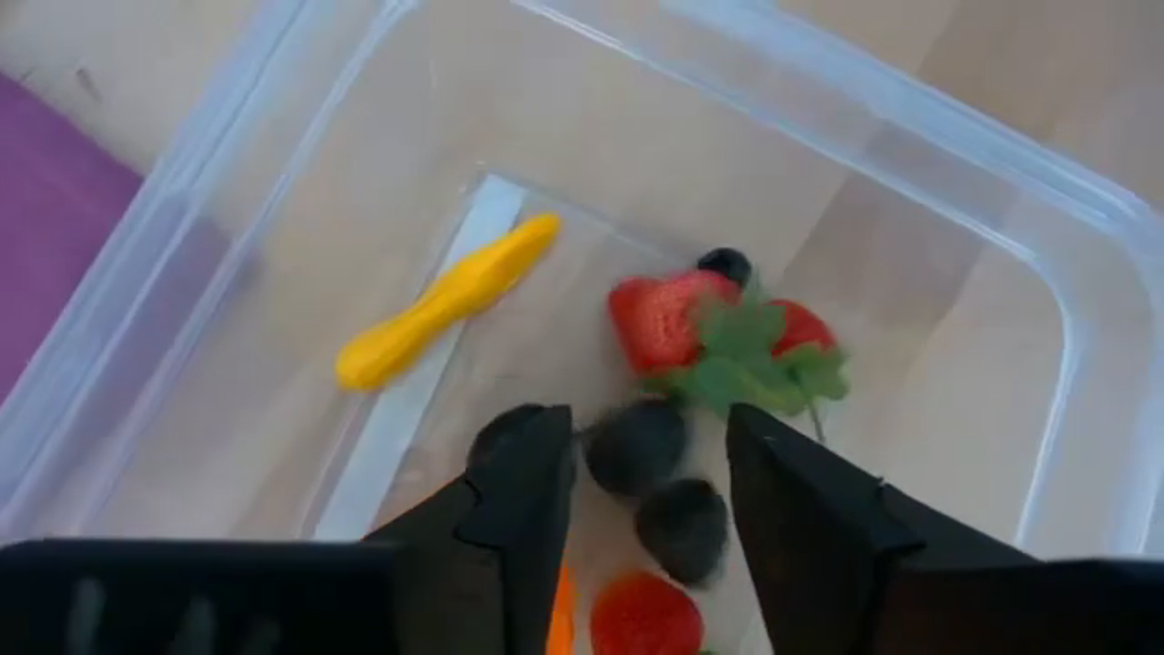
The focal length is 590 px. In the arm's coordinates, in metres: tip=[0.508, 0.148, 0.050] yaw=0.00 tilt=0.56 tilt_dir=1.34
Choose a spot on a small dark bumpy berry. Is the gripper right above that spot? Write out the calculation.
Small dark bumpy berry: pixel (681, 517)
Spot straight below the gripper: (614, 438)
Error right in the picture ~ 0.015 m
Error up in the picture ~ -0.018 m
Picture right, in the arm's axes = (cos(yaw), sin(yaw)) = (cos(0.00), sin(0.00)) = (1.000, 0.000)
Picture up, in the arm's axes = (-sin(yaw), cos(yaw)) = (0.000, 1.000)
Move = error right * picture right + error up * picture up = 0.015 * (1.000, 0.000) + (-0.018) * (0.000, 1.000) = (0.015, -0.018) m
New position = tip + move = (0.508, 0.148) + (0.015, -0.018) = (0.523, 0.130) m
Length of the move = sqrt(0.015**2 + (-0.018)**2) = 0.023 m
Lined up (within 0.02 m)? 0.023 >= 0.02, so no
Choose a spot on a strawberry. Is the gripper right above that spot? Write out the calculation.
Strawberry: pixel (644, 615)
Spot straight below the gripper: (614, 438)
Error right in the picture ~ 0.008 m
Error up in the picture ~ -0.040 m
Picture right, in the arm's axes = (cos(yaw), sin(yaw)) = (cos(0.00), sin(0.00)) = (1.000, 0.000)
Picture up, in the arm's axes = (-sin(yaw), cos(yaw)) = (0.000, 1.000)
Move = error right * picture right + error up * picture up = 0.008 * (1.000, 0.000) + (-0.040) * (0.000, 1.000) = (0.008, -0.040) m
New position = tip + move = (0.508, 0.148) + (0.008, -0.040) = (0.516, 0.108) m
Length of the move = sqrt(0.008**2 + (-0.040)**2) = 0.041 m
Lined up (within 0.02 m)? 0.041 >= 0.02, so no
